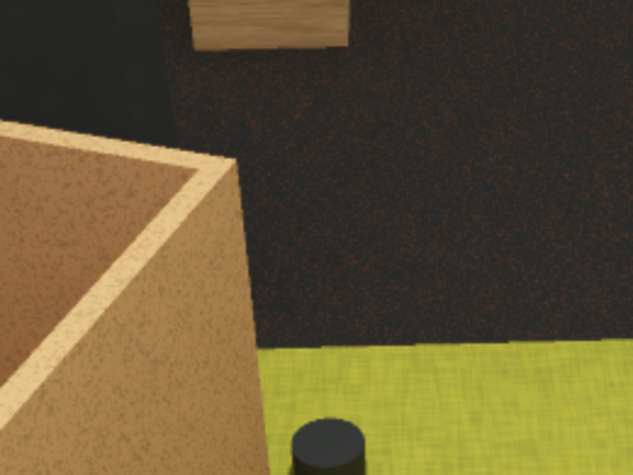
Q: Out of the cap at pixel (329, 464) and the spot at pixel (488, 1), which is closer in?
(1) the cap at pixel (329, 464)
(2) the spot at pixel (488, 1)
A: 1
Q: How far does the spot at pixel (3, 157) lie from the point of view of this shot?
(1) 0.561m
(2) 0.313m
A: 1
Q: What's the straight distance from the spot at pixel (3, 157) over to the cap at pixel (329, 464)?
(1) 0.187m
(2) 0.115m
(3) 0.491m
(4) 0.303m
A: 1
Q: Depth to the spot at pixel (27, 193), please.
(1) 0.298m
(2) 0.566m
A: 2
